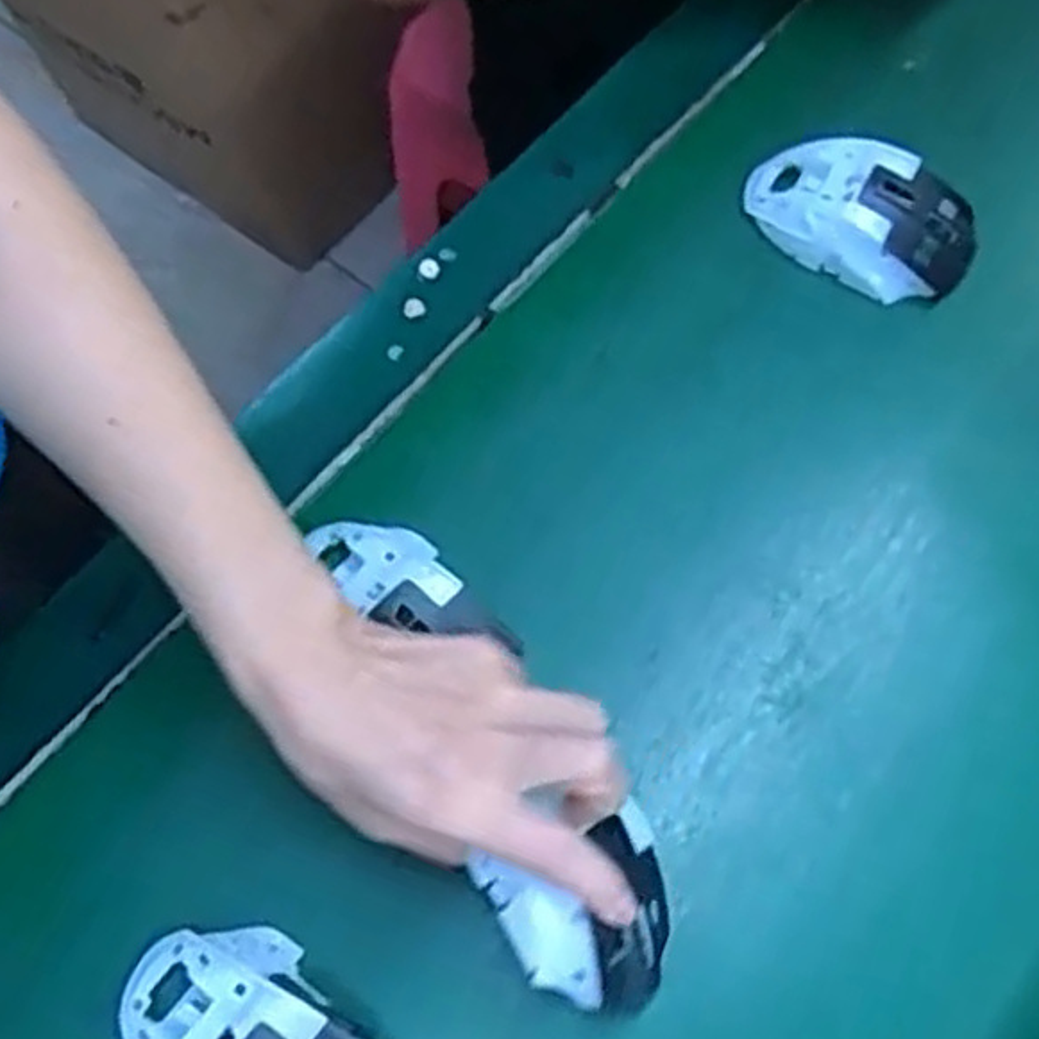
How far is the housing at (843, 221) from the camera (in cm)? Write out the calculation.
Edge pixels: (750, 173), (966, 275)
Physical size ~ 12.1 cm
Size in the image = sqrt((966 - 750)**2 + (275 - 173)**2) = 239 px
Focal length ~ 1160 px
Depth = focal length * physical size / size in the image = 1160 * 12.1 / 239 = 58.7 cm
